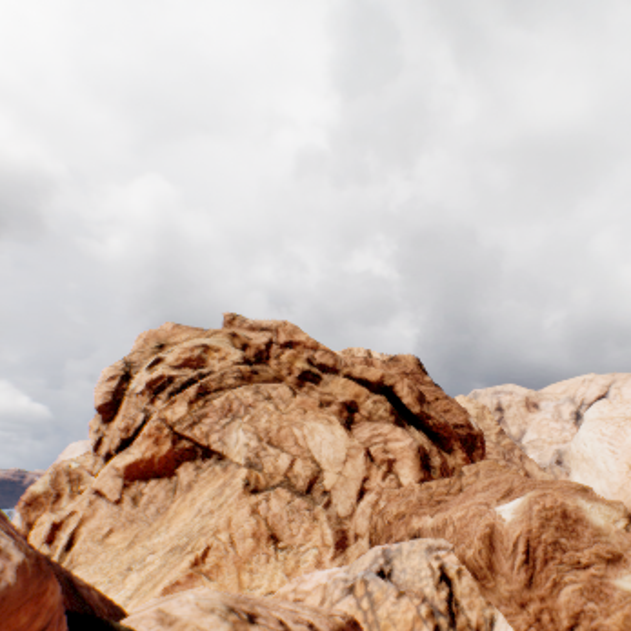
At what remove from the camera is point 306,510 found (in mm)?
36327

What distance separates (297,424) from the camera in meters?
41.0

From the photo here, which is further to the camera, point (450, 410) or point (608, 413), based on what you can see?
point (450, 410)

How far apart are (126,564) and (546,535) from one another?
23827 mm

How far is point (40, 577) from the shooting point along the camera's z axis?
4.82 m

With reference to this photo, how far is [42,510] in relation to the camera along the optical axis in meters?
55.2

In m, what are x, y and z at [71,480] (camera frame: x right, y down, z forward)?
(-20.31, 14.78, 53.58)

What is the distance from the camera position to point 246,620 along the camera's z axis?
825cm

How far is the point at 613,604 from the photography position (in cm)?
2353

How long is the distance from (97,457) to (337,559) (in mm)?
19866

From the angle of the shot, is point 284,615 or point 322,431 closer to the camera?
point 284,615

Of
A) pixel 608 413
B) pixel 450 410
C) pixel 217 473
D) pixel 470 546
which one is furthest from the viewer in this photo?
pixel 450 410

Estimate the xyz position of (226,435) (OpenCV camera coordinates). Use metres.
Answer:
(-5.65, 8.42, 40.20)

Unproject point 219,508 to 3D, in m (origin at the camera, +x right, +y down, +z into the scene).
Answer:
(-5.54, 11.91, 35.73)

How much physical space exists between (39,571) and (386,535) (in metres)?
33.3

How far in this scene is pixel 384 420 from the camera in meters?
46.0

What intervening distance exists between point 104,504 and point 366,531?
54.4 feet

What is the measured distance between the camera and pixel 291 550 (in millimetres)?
34382

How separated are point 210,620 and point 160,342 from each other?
137 feet

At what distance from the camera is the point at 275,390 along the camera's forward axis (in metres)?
43.0

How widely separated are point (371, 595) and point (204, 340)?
24.9m

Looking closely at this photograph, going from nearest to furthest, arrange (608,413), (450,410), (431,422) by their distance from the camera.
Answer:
1. (608,413)
2. (431,422)
3. (450,410)

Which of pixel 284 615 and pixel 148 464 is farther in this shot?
pixel 148 464
